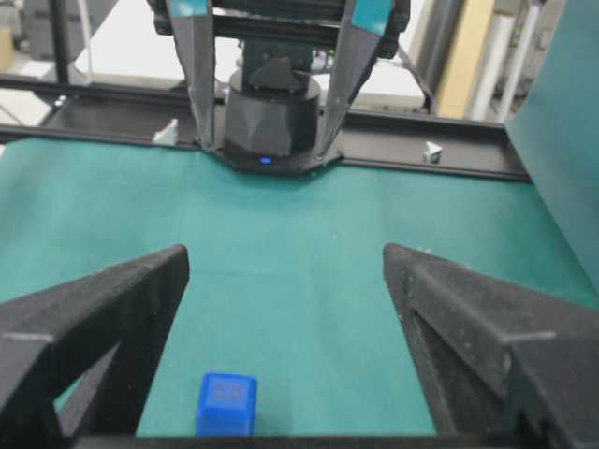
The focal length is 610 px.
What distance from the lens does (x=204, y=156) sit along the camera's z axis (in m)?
0.750

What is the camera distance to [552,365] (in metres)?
0.081

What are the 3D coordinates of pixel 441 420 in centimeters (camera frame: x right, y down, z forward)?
(2.9, 3.7, 12.0)

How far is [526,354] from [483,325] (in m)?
0.013

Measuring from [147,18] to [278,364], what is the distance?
871 mm

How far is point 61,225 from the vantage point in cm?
61.1

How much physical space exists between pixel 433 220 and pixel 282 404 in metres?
0.317

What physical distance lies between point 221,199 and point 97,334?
593 mm

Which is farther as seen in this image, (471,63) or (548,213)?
(471,63)

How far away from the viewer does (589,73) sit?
678mm

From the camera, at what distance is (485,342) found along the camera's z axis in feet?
0.312

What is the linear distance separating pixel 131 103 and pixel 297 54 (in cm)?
26.4

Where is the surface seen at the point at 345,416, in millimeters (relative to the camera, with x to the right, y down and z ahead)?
(41, 146, 485)

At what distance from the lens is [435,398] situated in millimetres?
123

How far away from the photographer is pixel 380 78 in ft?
3.415

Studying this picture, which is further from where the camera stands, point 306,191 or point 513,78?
point 513,78

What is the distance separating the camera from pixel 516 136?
0.841 metres

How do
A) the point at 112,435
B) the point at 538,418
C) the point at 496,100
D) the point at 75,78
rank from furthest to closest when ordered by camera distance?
the point at 496,100
the point at 75,78
the point at 112,435
the point at 538,418

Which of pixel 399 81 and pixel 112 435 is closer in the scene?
pixel 112 435

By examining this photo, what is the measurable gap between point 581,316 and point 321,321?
1.558 ft

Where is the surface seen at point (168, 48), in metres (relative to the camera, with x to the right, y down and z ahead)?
(-0.219, -0.322, 1.058)

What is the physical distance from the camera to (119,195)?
670mm

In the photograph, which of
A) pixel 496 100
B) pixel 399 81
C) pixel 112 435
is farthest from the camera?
pixel 496 100
